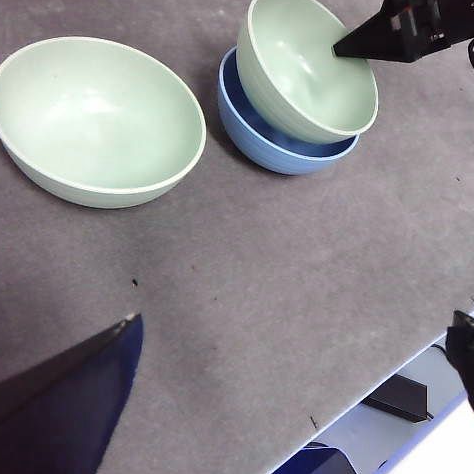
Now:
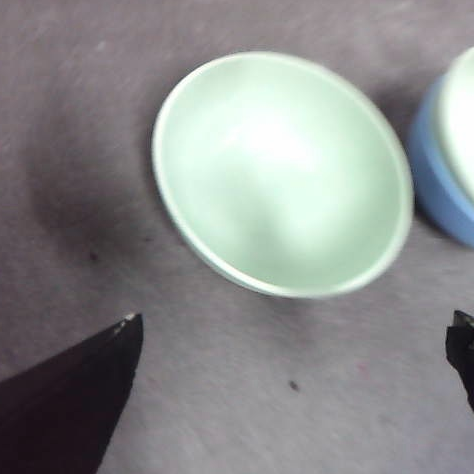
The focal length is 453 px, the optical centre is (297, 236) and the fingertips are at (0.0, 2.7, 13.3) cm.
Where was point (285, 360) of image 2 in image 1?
[126, 265]
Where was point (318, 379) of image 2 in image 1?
[156, 276]
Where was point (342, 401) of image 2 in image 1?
[178, 290]
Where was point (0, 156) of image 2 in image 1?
out of view
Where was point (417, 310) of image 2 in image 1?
[240, 226]
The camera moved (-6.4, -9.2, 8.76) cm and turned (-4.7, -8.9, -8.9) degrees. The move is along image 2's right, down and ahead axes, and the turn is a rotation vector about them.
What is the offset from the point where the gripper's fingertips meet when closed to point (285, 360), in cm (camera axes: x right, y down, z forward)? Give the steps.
Match in image 1: (126, 265)
Lens distortion: small
With the camera's turn undone = (126, 265) rotated by (4.7, 8.9, 8.9) degrees = (203, 207)
Disparity in y = 207 - 360 = -153 px
Pixels from centre = 207 - 236 = -29 px
Depth = (focal length · move down - pixels from centre · move ahead) / disparity = (453 · (-9.2) - (-29) · 8.76) / (-153) = (-4167.6 - (-254.04)) / (-153) = -3913.56 / (-153) = 25.6 cm
Right of the camera = (x - centre x) · depth / focal length = (285 - 297) · 25.6 / 453 = -0.7 cm
Down from the camera = (y - centre y) · depth / focal length = (360 - 236) · 25.6 / 453 = 7.0 cm
Offset = (right, down, depth) - fingertips = (-0.7, 7.0, 25.6) - (0.0, 2.7, 13.3) = (-0.7, 4.3, 12.3) cm
Between the fingers? no
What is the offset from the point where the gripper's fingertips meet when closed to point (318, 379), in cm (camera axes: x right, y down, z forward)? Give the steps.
Match in image 1: (156, 276)
Lens distortion: small
With the camera's turn undone = (156, 276) rotated by (4.7, 8.9, 8.9) degrees = (229, 222)
Disparity in y = 222 - 379 = -157 px
Pixels from centre = 222 - 236 = -14 px
Depth = (focal length · move down - pixels from centre · move ahead) / disparity = (453 · (-9.2) - (-14) · 8.76) / (-157) = (-4167.6 - (-122.64)) / (-157) = -4044.96 / (-157) = 25.8 cm
Right of the camera = (x - centre x) · depth / focal length = (318 - 297) · 25.8 / 453 = 1.2 cm
Down from the camera = (y - centre y) · depth / focal length = (379 - 236) · 25.8 / 453 = 8.1 cm
Offset = (right, down, depth) - fingertips = (1.2, 8.1, 25.8) - (0.0, 2.7, 13.3) = (1.2, 5.4, 12.5) cm
Between the fingers? no
